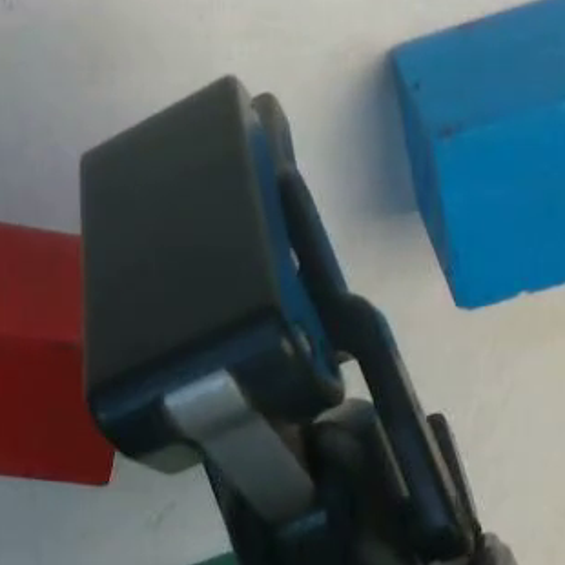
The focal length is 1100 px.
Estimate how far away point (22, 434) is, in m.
0.295
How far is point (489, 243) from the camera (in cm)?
26.1
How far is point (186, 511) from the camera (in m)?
0.389
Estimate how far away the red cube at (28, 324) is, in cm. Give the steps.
Physical size ≈ 6.9 cm
Edge pixels: (19, 477), (35, 228)
Apparent size = √((35 − 19)² + (477 − 228)²) = 250 px
Depth = focal length × physical size ÷ apparent size = 1100 × 6.9 ÷ 250 = 30.4 cm
